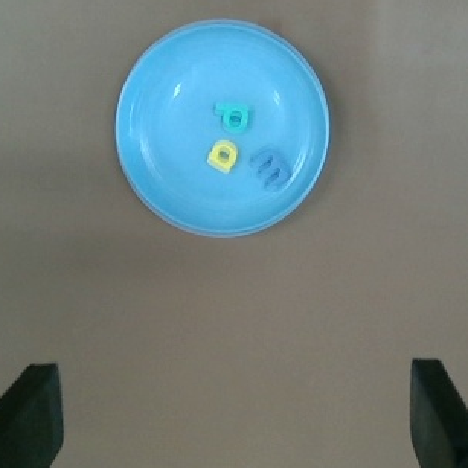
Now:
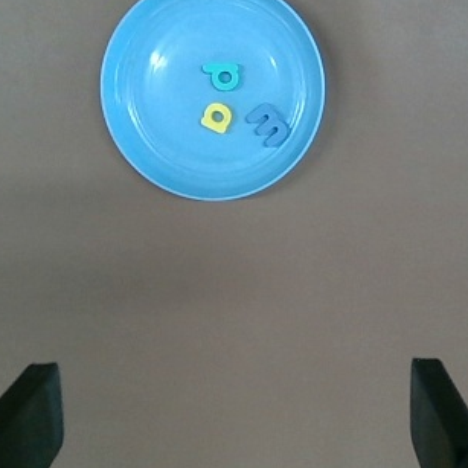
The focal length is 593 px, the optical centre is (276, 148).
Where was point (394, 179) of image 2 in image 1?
[383, 231]
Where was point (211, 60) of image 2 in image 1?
[223, 100]
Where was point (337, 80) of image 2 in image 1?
[340, 133]
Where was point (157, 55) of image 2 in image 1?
[173, 90]
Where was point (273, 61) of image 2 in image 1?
[282, 109]
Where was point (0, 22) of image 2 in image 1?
[27, 42]
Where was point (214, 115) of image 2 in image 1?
[220, 153]
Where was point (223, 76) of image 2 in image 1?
[233, 117]
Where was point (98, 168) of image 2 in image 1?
[104, 190]
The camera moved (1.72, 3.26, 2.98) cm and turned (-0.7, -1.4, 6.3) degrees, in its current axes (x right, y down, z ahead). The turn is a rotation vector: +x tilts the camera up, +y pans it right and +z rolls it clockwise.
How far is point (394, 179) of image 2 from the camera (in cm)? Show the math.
In image 1: (383, 231)
Lens distortion: small
Without the rotation = (383, 231) rotated by (0.7, 1.4, -6.3) degrees = (406, 211)
Parallax in y = 211 - 179 = 32 px
Pixels from centre = 211 - 148 = 63 px
Depth = (focal length * move down - pixels from centre * move ahead) / parallax = (593 * 3.26 - 63 * 2.98) / 32 = (1933.18 - 187.74) / 32 = 1745.44 / 32 = 54.5 cm
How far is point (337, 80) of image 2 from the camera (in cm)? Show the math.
In image 1: (340, 133)
Lens distortion: small
Without the rotation = (340, 133) rotated by (0.7, 1.4, -6.3) degrees = (352, 118)
Parallax in y = 118 - 80 = 38 px
Pixels from centre = 118 - 148 = -30 px
Depth = (focal length * move down - pixels from centre * move ahead) / parallax = (593 * 3.26 - (-30) * 2.98) / 38 = (1933.18 - (-89.4)) / 38 = 2022.58 / 38 = 53.2 cm
